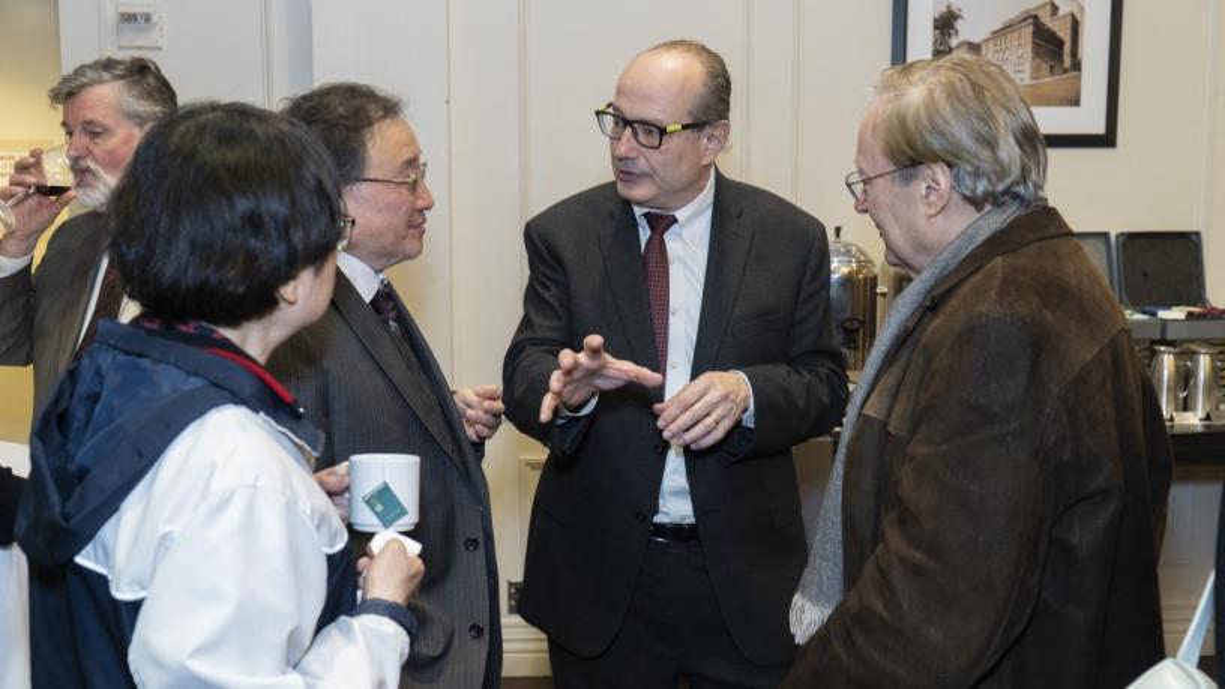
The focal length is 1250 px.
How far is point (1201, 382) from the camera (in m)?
3.840
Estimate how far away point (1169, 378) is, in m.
3.828
